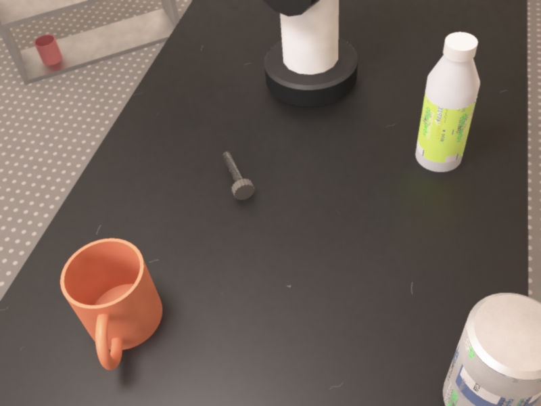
Input: What's the range from the camera to the bolt at (240, 185)?
Output: ~25.4 inches
Input: Could you tell me how far apart the bolt at (240, 185) and the spot at (441, 388) really are?
Output: ~11.4 inches
Input: From where this photo was taken, how far away is the bottle at (448, 105)?
Output: ~23.3 inches
Input: From the mug at (105, 283), how far is the bottle at (448, 105)?
Output: ~15.2 inches
Input: Please tell me the depth of the mug at (105, 283) as seen from the camera.
Output: ~23.0 inches
Input: Depth of the spot at (441, 388) from the viewer?
Output: ~19.9 inches
Input: how far away is the spot at (376, 364) from the camera in this shot
Output: ~20.6 inches
Input: depth of the spot at (163, 75) relative to the spot at (97, 304), how much more
Output: ~9.4 inches
